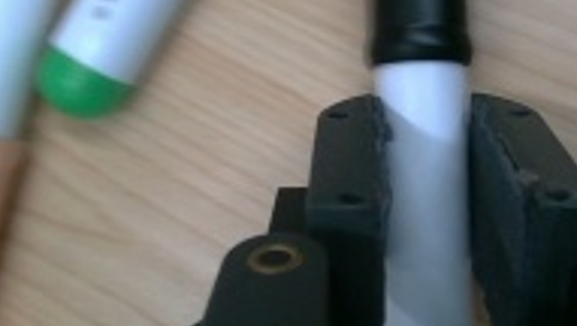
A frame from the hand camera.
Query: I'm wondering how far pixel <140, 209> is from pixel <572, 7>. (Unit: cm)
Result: Straight line: 8.4 centimeters.
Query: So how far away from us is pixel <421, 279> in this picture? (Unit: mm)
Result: It's 85 millimeters away.
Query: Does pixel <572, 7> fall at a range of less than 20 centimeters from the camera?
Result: yes
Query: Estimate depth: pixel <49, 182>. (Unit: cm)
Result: Depth: 12.6 centimeters.
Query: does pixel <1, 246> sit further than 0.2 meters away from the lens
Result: no
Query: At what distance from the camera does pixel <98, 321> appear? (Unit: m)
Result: Its depth is about 0.125 meters.
